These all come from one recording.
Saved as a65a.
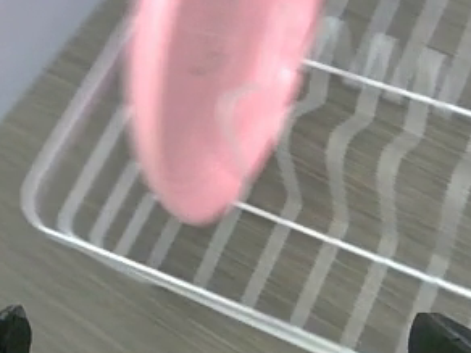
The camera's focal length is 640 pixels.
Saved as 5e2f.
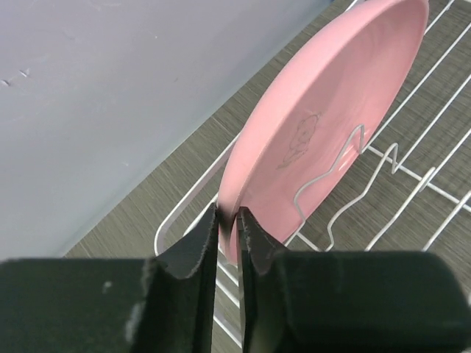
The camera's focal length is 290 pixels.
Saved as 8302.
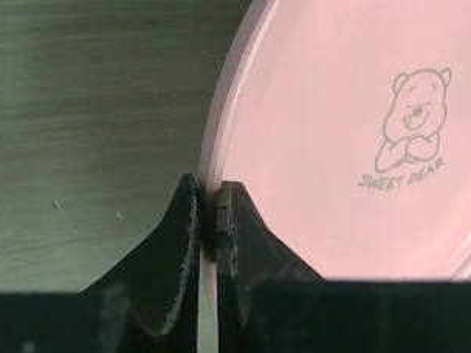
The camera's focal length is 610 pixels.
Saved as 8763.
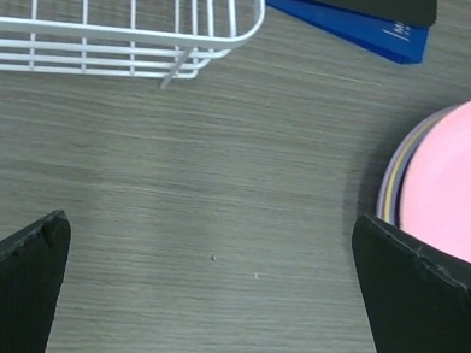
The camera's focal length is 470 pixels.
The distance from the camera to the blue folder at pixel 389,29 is 37.3 centimetres.
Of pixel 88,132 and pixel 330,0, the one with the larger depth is pixel 330,0.
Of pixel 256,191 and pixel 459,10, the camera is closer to pixel 256,191.
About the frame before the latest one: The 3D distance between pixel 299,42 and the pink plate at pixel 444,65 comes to 6.8 centimetres.
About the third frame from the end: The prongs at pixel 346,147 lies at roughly 23.2 centimetres from the camera.
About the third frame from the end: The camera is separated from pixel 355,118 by 21.5 centimetres.
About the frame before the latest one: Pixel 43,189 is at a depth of 29.6 centimetres.
